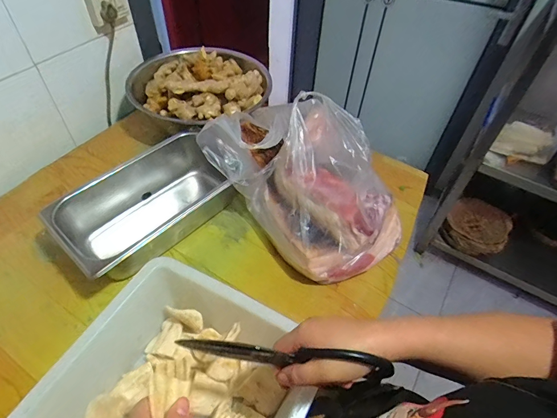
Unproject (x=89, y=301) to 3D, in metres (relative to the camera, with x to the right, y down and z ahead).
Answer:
(-0.302, 0.148, 0.564)

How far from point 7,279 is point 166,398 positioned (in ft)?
1.377

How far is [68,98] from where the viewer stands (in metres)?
0.783

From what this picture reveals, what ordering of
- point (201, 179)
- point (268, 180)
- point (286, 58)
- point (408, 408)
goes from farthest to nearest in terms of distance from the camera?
point (286, 58), point (201, 179), point (268, 180), point (408, 408)

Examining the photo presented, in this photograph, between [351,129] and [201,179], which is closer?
[351,129]

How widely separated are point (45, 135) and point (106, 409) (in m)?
0.609

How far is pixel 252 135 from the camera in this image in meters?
0.738

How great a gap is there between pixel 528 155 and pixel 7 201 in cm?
146.0

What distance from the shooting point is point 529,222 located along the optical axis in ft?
4.591

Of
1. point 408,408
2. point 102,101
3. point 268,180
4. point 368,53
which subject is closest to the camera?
point 408,408

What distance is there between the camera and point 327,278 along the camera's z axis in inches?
22.97

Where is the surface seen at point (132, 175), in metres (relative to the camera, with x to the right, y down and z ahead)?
(-0.275, -0.063, 0.662)

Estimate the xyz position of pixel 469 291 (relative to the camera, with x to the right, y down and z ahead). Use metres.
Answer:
(0.807, 0.350, 1.486)

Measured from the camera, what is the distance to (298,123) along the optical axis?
620 mm

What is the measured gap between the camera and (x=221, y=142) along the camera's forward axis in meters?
0.632

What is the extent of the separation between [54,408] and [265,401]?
0.852 ft

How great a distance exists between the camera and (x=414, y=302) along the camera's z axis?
1.458 m

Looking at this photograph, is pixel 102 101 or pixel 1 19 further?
pixel 102 101

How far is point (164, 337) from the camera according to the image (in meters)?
0.521

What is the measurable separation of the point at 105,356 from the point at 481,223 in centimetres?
143.7

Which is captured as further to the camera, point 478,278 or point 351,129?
point 478,278

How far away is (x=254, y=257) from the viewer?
63.3cm

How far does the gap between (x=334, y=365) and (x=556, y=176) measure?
1198 mm
